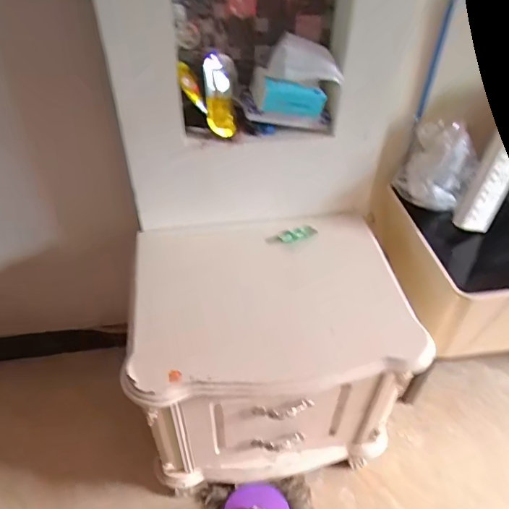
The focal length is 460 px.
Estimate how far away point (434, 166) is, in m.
0.938
